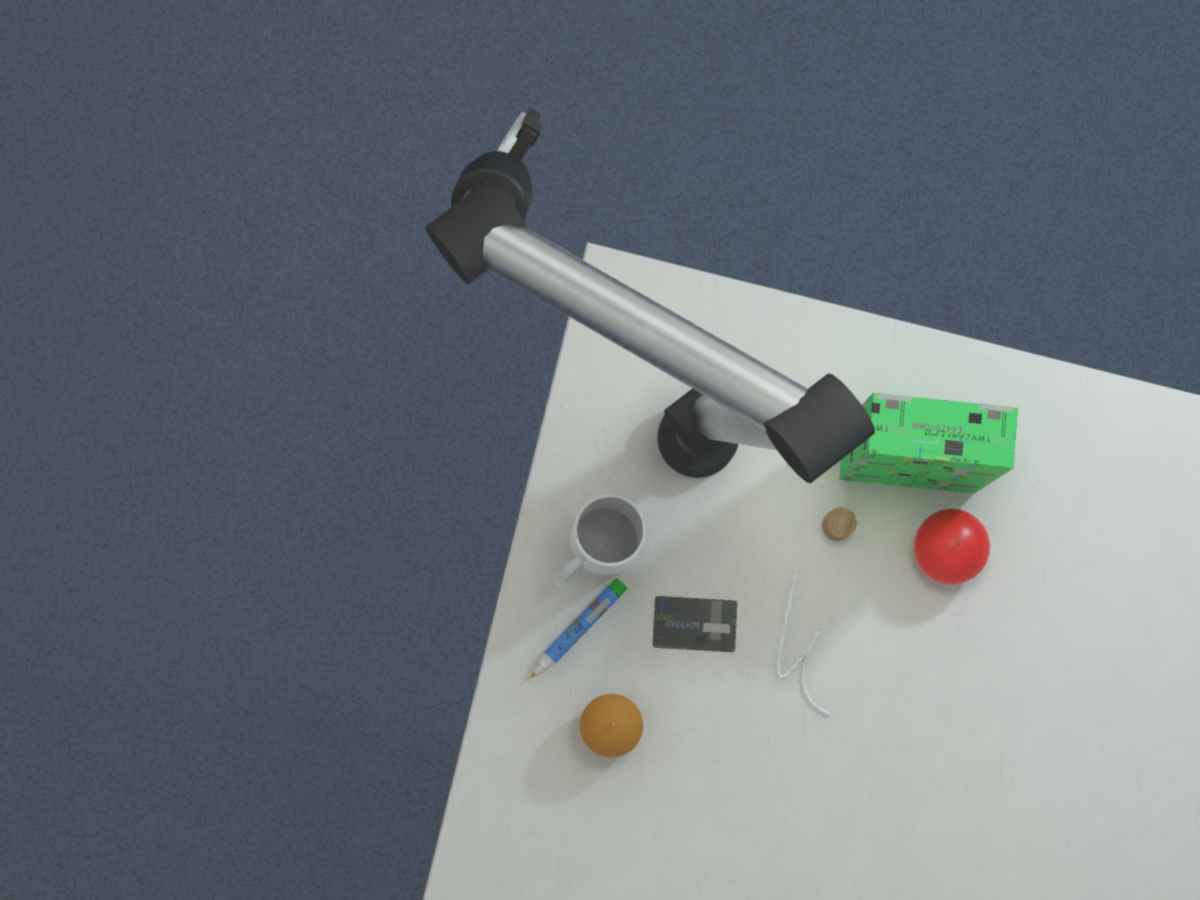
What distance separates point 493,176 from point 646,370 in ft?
1.545

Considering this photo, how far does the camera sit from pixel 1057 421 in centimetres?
295.9

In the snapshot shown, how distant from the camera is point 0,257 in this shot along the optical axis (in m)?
3.839

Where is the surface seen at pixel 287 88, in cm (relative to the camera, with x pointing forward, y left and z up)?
(388.8, 43.2, 50.0)

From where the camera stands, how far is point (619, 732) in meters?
2.836

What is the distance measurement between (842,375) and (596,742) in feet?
1.537

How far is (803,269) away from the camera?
388.8 cm

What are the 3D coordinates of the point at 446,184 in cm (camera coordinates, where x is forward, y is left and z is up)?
(388.1, 21.2, 36.7)

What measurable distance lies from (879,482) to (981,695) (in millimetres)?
245

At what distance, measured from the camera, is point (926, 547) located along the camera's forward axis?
9.429 ft

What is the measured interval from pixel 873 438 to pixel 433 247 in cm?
127.1

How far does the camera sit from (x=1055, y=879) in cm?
289.6

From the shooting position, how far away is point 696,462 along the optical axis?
2.900 meters

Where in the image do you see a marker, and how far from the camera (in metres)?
[581, 625], 2.891 metres

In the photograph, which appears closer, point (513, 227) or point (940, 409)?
point (513, 227)

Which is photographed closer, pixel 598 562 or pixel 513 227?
pixel 513 227

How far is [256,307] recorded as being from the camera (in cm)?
384.6

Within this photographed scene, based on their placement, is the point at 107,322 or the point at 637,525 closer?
the point at 637,525
